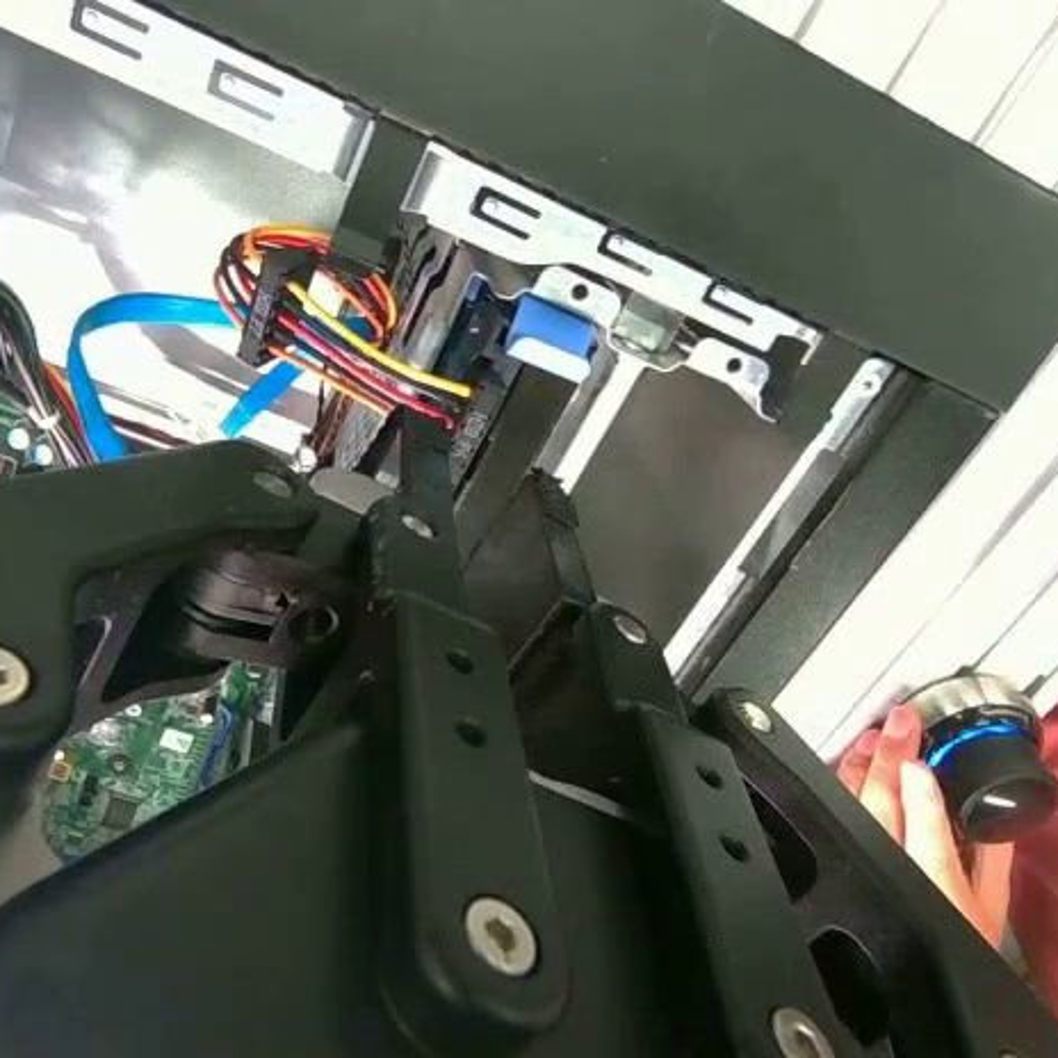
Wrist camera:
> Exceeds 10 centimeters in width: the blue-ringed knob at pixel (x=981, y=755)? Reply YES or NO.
NO
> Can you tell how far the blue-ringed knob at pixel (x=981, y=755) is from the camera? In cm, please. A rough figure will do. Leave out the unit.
41
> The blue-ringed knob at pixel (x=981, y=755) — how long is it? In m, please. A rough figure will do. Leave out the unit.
0.08
